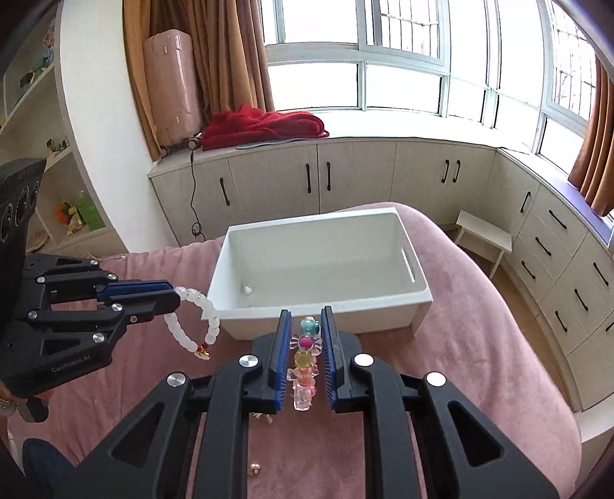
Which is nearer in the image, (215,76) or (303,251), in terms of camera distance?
(303,251)

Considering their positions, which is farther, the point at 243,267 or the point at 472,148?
the point at 472,148

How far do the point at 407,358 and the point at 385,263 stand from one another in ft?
0.596

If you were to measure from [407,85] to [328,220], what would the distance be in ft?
5.104

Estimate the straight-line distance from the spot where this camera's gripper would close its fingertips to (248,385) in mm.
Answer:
63

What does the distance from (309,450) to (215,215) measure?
3.167 feet

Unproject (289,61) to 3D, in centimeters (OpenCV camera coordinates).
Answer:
(-10.1, -112.7, 102.3)

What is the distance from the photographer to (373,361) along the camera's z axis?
77mm

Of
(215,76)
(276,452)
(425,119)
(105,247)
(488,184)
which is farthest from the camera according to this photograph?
(425,119)

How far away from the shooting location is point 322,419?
9.87 inches

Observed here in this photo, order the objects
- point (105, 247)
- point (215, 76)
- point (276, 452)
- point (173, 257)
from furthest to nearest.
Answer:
1. point (215, 76)
2. point (105, 247)
3. point (173, 257)
4. point (276, 452)

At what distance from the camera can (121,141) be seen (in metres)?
0.570

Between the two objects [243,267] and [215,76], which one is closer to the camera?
[243,267]

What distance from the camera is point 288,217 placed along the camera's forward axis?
105.8 centimetres

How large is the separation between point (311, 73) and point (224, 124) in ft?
2.342

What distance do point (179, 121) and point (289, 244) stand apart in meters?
0.891

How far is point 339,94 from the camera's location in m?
1.251

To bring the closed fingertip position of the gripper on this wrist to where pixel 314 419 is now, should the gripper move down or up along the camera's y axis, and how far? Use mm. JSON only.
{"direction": "down", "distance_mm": 176}

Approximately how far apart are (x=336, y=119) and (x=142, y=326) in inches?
47.44

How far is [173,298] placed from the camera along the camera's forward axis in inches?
5.82

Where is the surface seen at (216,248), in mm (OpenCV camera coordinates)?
(-206, -16, 512)

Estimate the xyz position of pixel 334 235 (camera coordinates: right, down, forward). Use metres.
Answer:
(0.046, -0.033, 0.395)

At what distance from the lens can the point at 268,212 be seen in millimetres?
1026

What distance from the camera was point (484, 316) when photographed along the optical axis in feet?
0.959

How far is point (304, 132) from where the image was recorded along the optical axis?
0.818m

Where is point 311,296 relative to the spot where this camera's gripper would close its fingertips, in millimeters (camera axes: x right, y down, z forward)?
(7, 33, 264)

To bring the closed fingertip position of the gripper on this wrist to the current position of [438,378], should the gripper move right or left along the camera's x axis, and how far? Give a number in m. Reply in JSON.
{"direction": "right", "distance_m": 0.044}
